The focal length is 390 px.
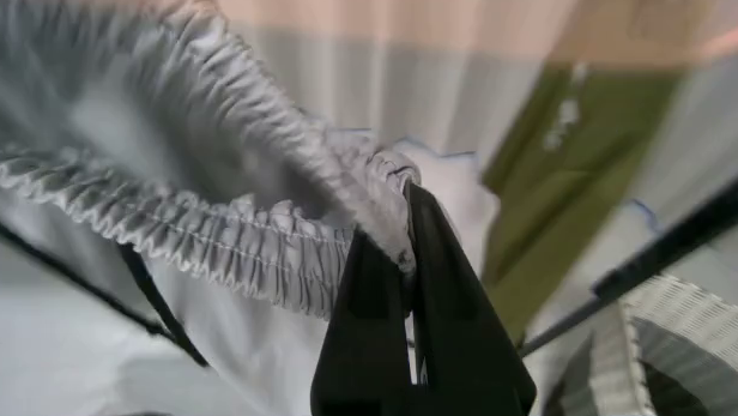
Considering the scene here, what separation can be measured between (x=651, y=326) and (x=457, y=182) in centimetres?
72.3

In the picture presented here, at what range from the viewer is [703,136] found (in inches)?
41.67

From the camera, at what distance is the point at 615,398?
0.64 metres

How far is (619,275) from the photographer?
62.3 cm

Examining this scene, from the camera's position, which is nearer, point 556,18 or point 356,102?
point 556,18

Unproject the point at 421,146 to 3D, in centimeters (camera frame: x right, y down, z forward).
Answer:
(19.5, -23.0, 146.1)

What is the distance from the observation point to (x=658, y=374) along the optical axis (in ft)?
2.90

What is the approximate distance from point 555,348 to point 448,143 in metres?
0.72

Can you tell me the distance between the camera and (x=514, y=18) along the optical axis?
98.6cm

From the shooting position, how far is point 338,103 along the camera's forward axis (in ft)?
4.60

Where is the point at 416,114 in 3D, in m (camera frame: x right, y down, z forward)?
(0.165, -0.329, 1.364)

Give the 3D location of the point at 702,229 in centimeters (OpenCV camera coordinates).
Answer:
(41.1, 2.7, 47.6)

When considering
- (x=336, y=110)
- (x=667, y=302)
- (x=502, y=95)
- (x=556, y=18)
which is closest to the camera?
(x=667, y=302)

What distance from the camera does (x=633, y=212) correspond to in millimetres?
1316

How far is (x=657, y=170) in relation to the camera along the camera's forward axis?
3.960ft

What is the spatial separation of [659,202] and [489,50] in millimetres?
767

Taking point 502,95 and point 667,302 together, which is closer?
point 667,302

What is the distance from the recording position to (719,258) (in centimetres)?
124.9

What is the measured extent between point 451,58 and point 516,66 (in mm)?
184

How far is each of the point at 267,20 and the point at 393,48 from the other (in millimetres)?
413

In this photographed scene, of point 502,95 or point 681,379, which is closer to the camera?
point 681,379

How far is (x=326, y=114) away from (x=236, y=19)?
43.2 centimetres

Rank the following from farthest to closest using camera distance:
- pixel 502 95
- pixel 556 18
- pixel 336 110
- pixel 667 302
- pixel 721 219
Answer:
pixel 336 110
pixel 502 95
pixel 556 18
pixel 667 302
pixel 721 219
